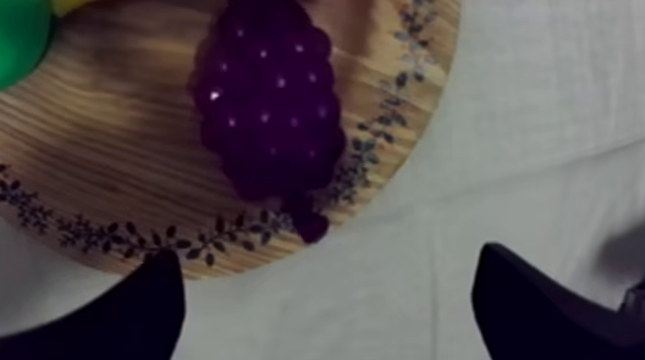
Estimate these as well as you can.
Operator: Give me the depth of the round wooden board @ (128, 139).
A. 5.2cm B. 53.4cm C. 11.4cm D. 24.6cm
Robot: D. 24.6cm
Operator: How far into the scene is the spot at pixel (188, 21), counting from the camera?
A. 103.4cm B. 23.3cm C. 217.8cm D. 49.1cm
Robot: B. 23.3cm
Operator: Which has the larger distance to the camera, the spot at pixel (304, 100) or the spot at pixel (183, 66)?
A. the spot at pixel (183, 66) B. the spot at pixel (304, 100)
Robot: A. the spot at pixel (183, 66)
Operator: How far off is the spot at pixel (187, 62) from whoever took this picture?
A. 11.1cm B. 24.0cm
Robot: B. 24.0cm
Operator: Estimate depth: the spot at pixel (541, 151).
A. 29.3cm B. 54.3cm
Robot: A. 29.3cm
Operator: Does the spot at pixel (73, 165) sit beyond the 30cm mark from the camera?
A. No B. Yes
Robot: A. No
Operator: Estimate the distance between the camera and the spot at pixel (269, 270).
A. 54.1cm B. 28.7cm
Robot: B. 28.7cm
